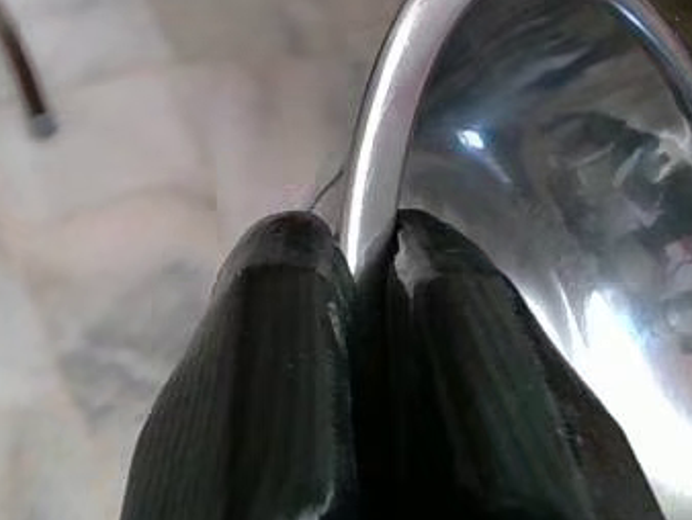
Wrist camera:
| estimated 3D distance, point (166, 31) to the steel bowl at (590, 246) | 946 mm |
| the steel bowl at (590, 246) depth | 208 mm |
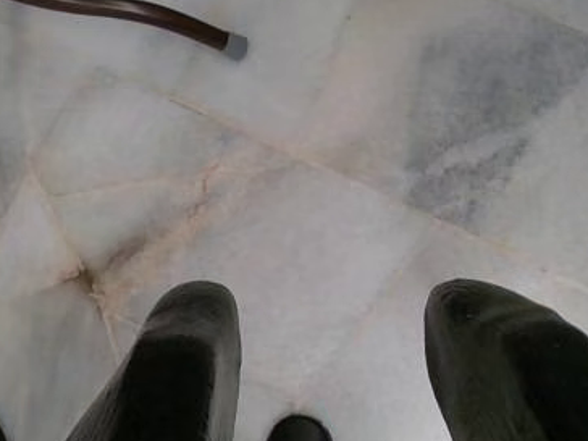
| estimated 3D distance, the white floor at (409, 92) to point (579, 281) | 260 mm |
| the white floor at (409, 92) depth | 726 mm |
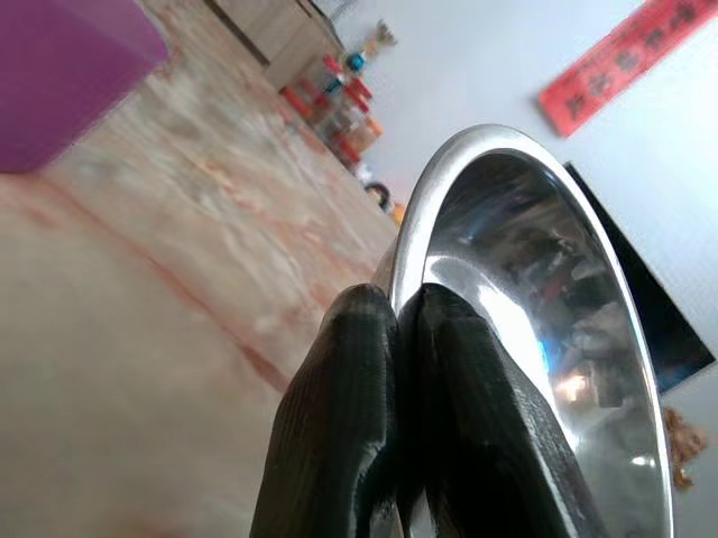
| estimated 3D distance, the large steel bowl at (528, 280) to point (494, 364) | 153 mm |
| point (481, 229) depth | 181 mm |
